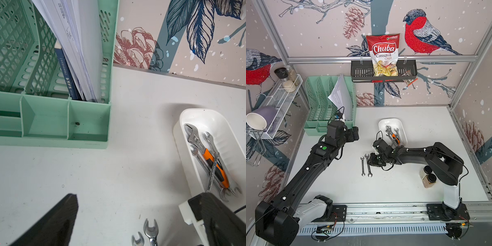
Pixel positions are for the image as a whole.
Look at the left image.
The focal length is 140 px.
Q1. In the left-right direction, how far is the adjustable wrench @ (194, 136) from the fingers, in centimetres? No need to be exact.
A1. 16 centimetres to the right

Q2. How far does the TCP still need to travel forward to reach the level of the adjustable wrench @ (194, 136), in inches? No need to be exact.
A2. ~11 inches

